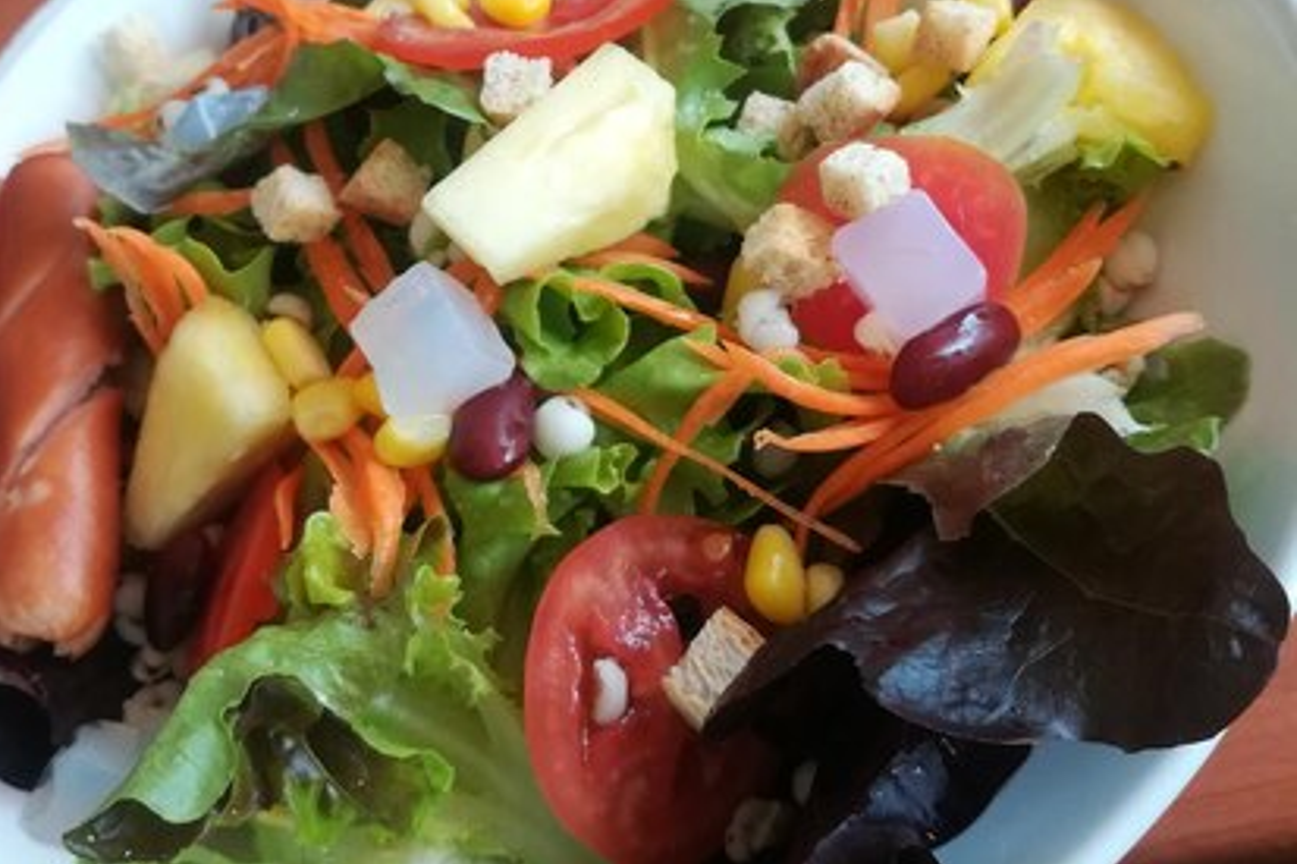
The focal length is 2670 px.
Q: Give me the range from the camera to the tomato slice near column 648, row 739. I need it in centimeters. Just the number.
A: 43.3
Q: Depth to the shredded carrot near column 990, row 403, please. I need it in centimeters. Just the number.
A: 43.8
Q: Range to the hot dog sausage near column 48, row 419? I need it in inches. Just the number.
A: 19.0
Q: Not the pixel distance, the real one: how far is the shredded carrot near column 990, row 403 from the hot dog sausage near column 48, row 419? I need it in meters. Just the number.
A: 0.169
